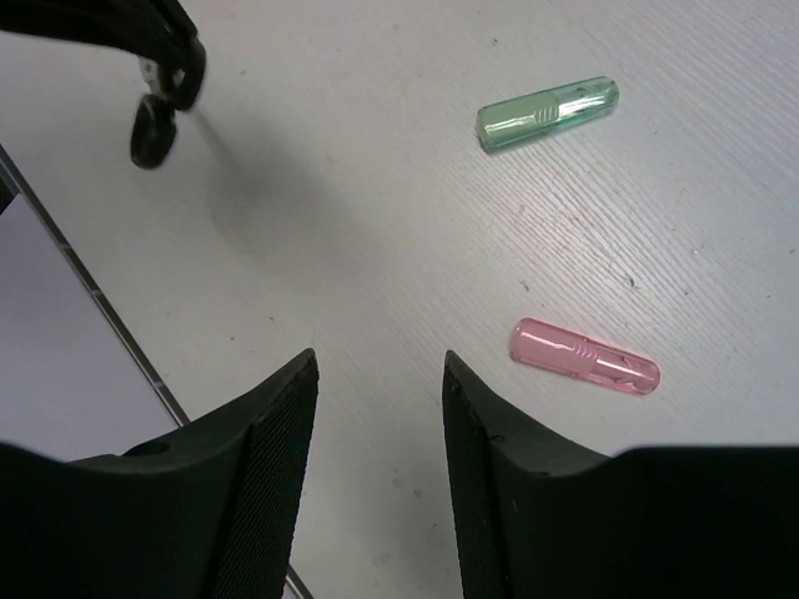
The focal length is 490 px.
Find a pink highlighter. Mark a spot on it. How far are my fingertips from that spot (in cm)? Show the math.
Where the fingertips would meet: at (379, 361), depth ~ 14.9 cm
Pink highlighter: at (539, 343), depth ~ 29.2 cm
Forward = object depth - fingertip depth = 29.2 - 14.9 = 14.3 cm
Right of the fingertips ~ 9.0 cm
Down from the fingertips ~ 0.5 cm
Total distance = sqrt(forward**2 + right**2 + down**2) = sqrt(14.3**2 + 9.0**2 + 0.5**2) = 16.9 cm
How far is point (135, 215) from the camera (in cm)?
38.8
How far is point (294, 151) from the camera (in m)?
0.353
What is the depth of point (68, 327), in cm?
39.8
